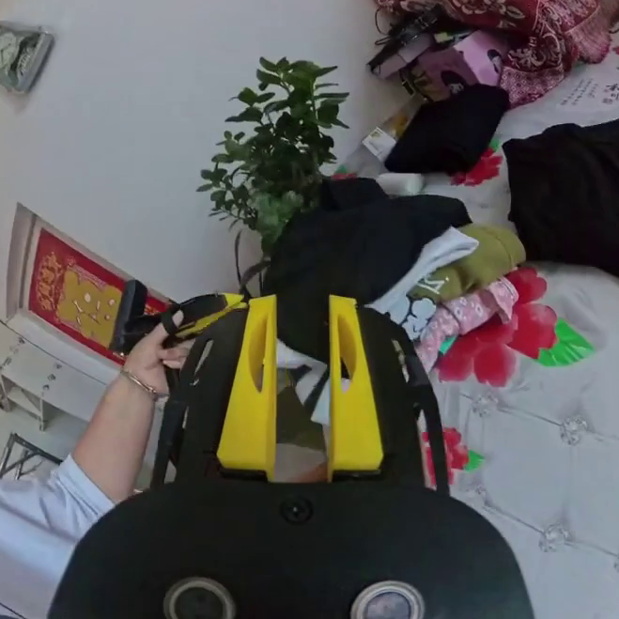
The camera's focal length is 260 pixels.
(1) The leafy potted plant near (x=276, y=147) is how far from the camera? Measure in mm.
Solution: roughly 568 mm
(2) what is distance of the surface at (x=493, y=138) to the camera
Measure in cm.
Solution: roughly 50.9 cm
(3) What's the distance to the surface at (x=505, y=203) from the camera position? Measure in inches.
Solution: roughly 17.0 in
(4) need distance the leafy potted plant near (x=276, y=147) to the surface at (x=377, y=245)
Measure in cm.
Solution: roughly 41.7 cm
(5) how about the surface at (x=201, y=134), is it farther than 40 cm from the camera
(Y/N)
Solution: Y
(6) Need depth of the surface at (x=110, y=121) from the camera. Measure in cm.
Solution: roughly 73.8 cm
